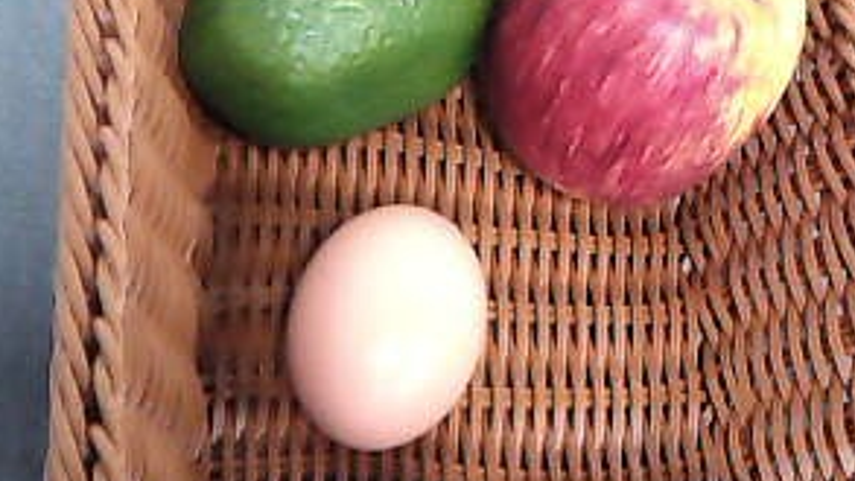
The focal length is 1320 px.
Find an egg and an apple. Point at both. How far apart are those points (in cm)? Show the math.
Egg: pixel (386, 319), depth ≈ 28.4 cm
Apple: pixel (652, 10), depth ≈ 29.3 cm
Offset in the image plane ≈ 9.0 cm
Depth offset = 29.3 - 28.4 = 0.9 cm
Total distance = √(offset in the image plane² + depth offset²) = √(9.0² + 0.9²) = 9.0 cm
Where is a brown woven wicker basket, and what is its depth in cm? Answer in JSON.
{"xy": [751, 339], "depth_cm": 33.1}
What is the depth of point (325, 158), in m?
0.341
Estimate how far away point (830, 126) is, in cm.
32.7
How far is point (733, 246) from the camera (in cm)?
34.2
